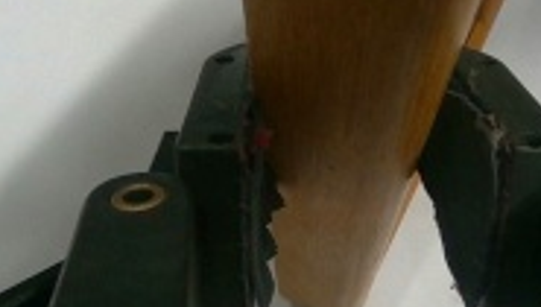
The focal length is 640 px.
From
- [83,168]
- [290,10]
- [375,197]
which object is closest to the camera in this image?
[290,10]

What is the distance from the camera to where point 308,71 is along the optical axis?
0.252 feet

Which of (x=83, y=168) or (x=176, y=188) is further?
(x=83, y=168)

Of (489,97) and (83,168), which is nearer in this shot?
(489,97)

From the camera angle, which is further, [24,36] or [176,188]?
[24,36]

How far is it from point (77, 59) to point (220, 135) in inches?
6.24

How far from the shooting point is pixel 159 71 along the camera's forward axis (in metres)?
0.224

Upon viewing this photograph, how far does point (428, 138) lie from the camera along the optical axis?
9.5 cm

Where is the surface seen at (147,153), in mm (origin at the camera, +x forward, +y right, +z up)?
(205, -39, 1)

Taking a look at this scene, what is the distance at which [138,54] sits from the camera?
0.744 ft

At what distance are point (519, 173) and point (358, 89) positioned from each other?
2.1 centimetres

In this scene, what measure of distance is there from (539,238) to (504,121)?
14mm

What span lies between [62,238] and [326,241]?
10.0 cm

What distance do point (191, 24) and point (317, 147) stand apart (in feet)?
0.526

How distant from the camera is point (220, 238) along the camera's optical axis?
8.0cm

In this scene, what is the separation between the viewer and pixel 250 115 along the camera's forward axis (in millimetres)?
85

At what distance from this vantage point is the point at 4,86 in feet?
0.695

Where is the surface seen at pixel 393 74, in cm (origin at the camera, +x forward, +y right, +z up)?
(7.1, 1.4, 0.9)

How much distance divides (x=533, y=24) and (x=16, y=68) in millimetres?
206

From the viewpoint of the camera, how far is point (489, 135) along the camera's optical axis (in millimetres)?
78

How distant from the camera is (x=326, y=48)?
72 millimetres

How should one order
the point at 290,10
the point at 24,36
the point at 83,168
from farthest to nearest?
the point at 24,36, the point at 83,168, the point at 290,10

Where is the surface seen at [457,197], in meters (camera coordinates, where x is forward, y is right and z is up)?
(0.086, 0.025, -0.006)
